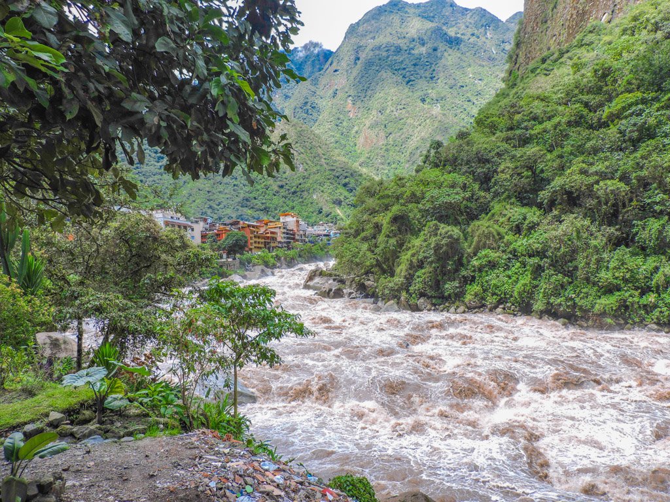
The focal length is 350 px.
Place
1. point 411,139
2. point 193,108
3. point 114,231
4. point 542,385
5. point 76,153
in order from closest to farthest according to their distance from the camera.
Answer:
point 193,108
point 76,153
point 114,231
point 542,385
point 411,139

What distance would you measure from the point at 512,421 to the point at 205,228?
132 ft

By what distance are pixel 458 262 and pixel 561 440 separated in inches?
481

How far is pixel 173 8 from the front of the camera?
1.29m

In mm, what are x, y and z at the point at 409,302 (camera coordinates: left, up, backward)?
(-3762, -2612, -17422)

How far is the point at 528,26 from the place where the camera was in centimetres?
3422

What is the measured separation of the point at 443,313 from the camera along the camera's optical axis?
637 inches

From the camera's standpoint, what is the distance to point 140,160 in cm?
129

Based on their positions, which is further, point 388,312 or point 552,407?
point 388,312

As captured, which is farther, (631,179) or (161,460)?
(631,179)

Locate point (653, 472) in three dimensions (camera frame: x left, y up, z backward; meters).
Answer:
(-4.40, -3.06, -4.80)

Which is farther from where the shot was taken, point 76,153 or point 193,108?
point 76,153

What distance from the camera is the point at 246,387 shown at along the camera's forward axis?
768 centimetres

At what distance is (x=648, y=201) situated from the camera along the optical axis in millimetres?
12469

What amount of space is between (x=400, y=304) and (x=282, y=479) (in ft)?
51.4

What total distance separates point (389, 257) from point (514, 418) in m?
14.4

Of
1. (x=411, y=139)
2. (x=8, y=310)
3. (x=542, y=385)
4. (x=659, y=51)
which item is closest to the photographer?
(x=8, y=310)

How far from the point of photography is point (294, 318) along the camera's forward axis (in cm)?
472

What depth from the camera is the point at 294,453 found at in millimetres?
5434

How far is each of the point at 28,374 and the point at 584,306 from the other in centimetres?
1553

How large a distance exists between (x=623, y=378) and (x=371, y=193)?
1915 centimetres

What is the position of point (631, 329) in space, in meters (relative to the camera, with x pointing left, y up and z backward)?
(-10.10, -2.66, -11.81)

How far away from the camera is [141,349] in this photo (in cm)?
607
